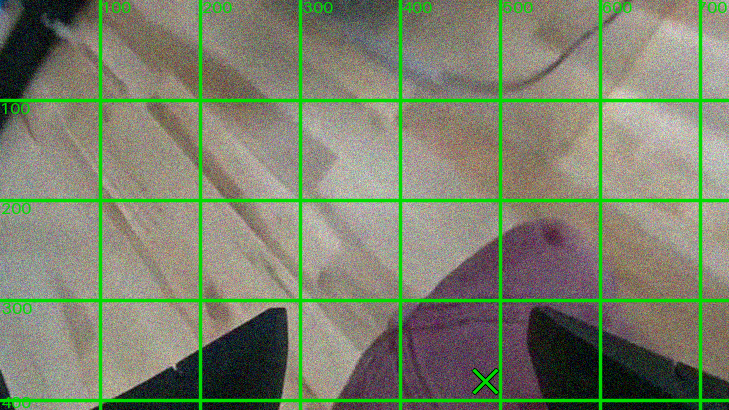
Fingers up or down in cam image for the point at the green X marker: down
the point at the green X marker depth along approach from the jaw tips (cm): 4.6
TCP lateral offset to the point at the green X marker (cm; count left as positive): -3.1
